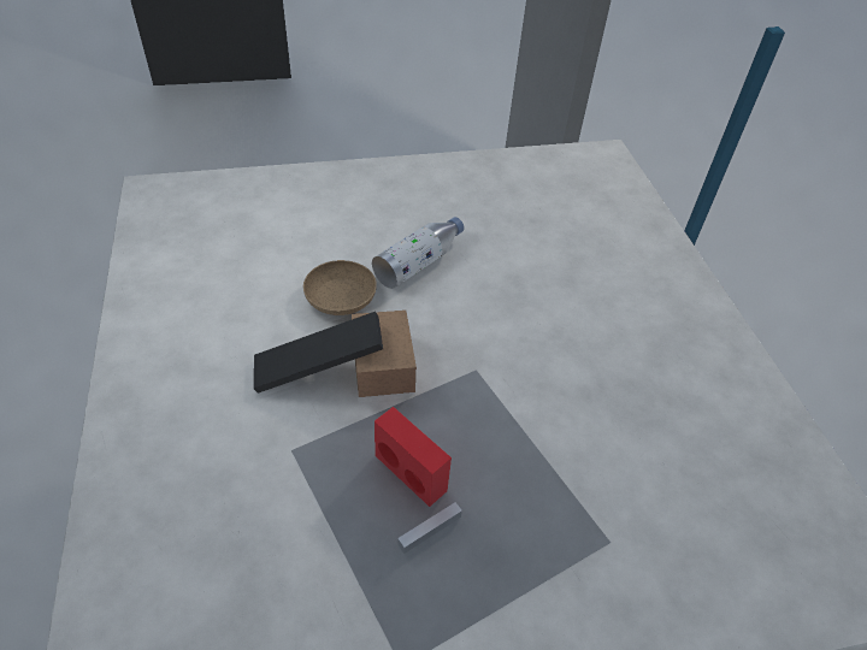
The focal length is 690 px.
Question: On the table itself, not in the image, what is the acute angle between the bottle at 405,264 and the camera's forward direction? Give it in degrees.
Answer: 41

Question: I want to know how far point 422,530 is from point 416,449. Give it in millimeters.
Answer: 96

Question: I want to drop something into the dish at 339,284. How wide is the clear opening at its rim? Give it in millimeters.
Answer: 111

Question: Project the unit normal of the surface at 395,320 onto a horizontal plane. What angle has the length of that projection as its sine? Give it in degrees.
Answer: 0

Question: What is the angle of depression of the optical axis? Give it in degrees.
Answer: 47

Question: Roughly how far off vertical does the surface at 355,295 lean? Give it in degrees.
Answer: 90

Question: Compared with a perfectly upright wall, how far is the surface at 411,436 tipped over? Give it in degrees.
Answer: 90

